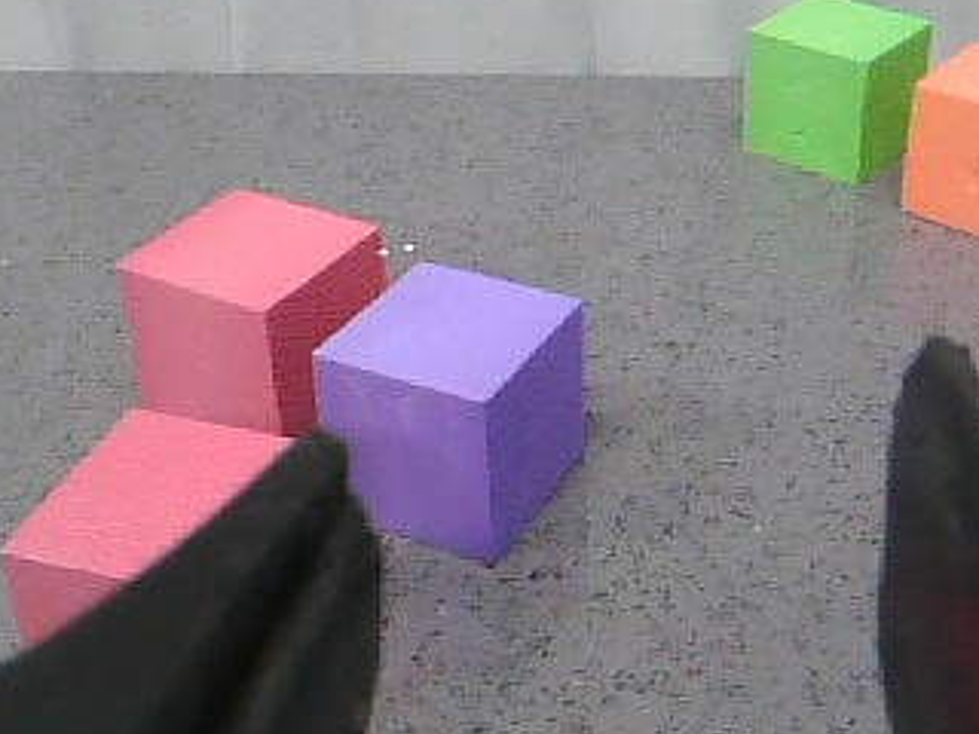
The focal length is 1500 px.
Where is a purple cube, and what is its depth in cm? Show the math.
Pixel: (454, 383)
Edge pixels: (414, 537), (482, 276)
Span in pixels = sqrt((482 - 414)**2 + (537 - 276)**2) = 270 px
Physical span ~ 8.3 cm
Distance = focal length * physical span / span in pixels = 1500 * 8.3 / 270 = 46.1 cm
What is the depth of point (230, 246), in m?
0.498
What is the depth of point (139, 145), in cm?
70.5
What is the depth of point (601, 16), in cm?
76.9
